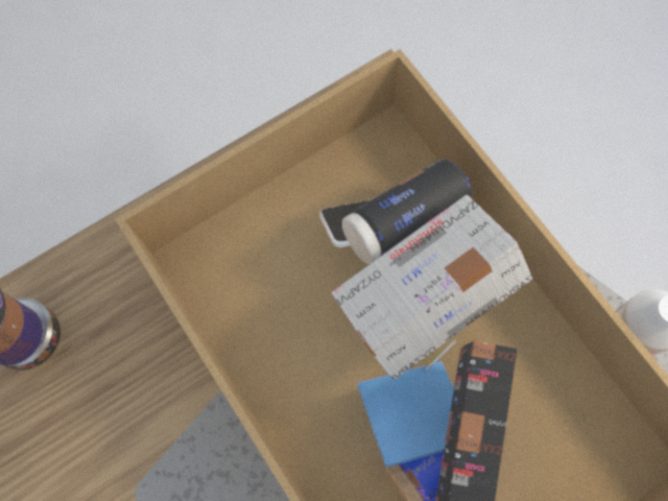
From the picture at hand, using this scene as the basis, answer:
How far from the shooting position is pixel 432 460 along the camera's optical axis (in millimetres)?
806

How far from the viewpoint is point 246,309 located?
939mm

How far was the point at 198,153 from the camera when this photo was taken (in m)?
1.760

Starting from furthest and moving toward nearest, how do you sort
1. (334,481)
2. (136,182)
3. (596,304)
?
(136,182)
(334,481)
(596,304)

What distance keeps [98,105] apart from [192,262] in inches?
39.36

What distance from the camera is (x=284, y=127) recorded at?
0.895 metres

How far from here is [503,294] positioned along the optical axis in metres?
0.783

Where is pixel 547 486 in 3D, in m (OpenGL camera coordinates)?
(0.249, -0.276, -0.858)

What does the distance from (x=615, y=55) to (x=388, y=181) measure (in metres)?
1.101

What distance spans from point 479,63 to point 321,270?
106.0cm

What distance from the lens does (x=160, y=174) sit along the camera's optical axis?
5.727 feet

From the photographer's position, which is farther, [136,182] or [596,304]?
[136,182]

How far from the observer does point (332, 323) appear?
3.050ft

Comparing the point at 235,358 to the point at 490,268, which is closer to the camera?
the point at 490,268

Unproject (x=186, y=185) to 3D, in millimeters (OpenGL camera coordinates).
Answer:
(-172, 76, -872)

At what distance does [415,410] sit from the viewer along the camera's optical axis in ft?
2.708

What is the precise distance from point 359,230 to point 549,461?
13.98 inches

